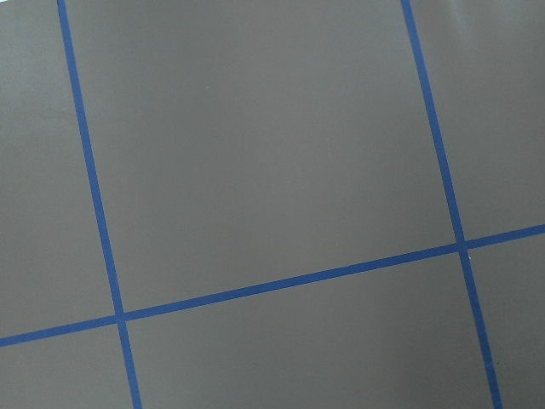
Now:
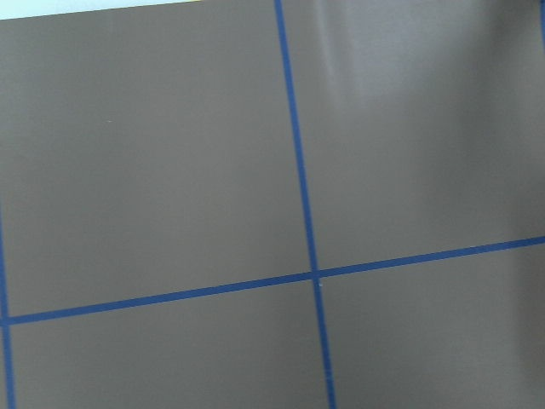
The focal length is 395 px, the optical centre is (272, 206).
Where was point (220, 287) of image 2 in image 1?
[351, 267]
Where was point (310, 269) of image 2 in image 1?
[455, 240]
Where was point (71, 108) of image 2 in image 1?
[167, 78]
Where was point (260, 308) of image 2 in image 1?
[399, 288]
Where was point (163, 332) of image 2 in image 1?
[292, 321]
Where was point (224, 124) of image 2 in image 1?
[339, 79]
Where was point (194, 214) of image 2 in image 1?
[314, 185]
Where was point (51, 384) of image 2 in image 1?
[176, 383]
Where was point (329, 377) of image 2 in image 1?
[487, 364]
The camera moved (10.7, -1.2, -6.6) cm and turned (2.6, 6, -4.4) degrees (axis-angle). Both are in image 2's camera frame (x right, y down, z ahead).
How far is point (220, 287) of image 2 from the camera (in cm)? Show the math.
Same point in image 1: (351, 267)
Lens distortion: small
Corrected for the turn = (351, 267) rotated by (-2.6, -6, 4.4) degrees = (304, 289)
Shift in x = 304 - 220 = 84 px
Pixels from centre = 304 - 272 = 32 px
Depth = (focal length * move right - pixels from centre * move ahead) / shift = (395 * 10.7 - 32 * (-6.6)) / 84 = (4226.5 - (-211.2)) / 84 = 4437.7 / 84 = 52.8 cm
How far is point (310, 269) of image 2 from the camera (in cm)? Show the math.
Same point in image 1: (455, 240)
Lens distortion: small
Corrected for the turn = (455, 240) rotated by (-2.6, -6, 4.4) degrees = (404, 268)
Shift in x = 404 - 310 = 94 px
Pixels from centre = 404 - 272 = 132 px
Depth = (focal length * move right - pixels from centre * move ahead) / shift = (395 * 10.7 - 132 * (-6.6)) / 94 = (4226.5 - (-871.2)) / 94 = 5097.7 / 94 = 54.2 cm
